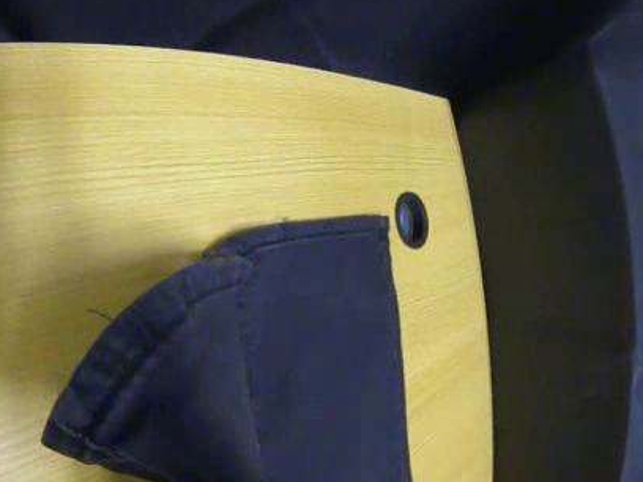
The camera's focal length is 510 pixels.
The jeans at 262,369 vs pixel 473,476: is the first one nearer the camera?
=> Yes
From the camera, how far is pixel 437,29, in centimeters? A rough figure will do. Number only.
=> 56
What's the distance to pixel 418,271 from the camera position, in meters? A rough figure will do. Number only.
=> 0.45
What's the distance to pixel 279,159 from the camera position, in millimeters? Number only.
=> 333
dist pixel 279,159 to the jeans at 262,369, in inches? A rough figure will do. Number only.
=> 6
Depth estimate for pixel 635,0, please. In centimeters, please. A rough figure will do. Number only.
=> 38
